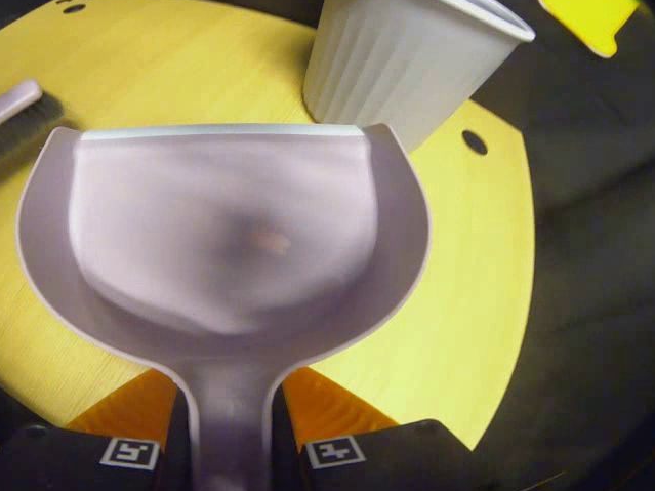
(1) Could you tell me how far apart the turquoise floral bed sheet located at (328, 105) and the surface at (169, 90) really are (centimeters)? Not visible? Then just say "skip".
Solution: skip
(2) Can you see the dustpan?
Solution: Yes.
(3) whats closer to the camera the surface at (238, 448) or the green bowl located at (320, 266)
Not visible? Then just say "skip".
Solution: skip
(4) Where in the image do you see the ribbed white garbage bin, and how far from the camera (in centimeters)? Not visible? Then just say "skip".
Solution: (399, 66), 25.3 centimeters
